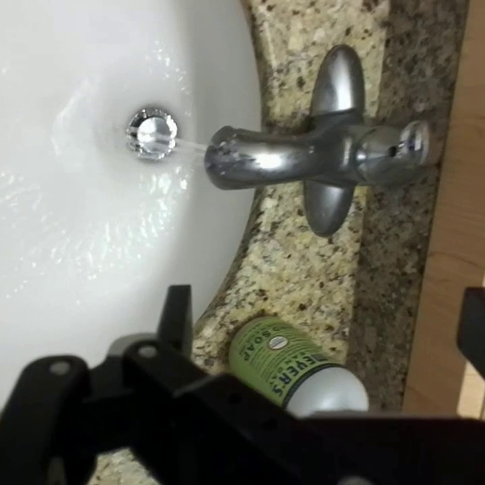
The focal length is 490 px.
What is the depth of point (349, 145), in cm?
36.6
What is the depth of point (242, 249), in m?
0.436
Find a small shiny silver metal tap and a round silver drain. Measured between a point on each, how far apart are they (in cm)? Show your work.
Small shiny silver metal tap: at (349, 153), depth ~ 36.6 cm
Round silver drain: at (151, 130), depth ~ 51.3 cm
Offset across the image ~ 17.9 cm
Depth offset = 51.3 - 36.6 = 14.7 cm
Straight-line distance = sqrt(offset across the image**2 + depth offset**2) = sqrt(17.9**2 + 14.7**2) = 23.2 cm
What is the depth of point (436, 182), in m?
0.391
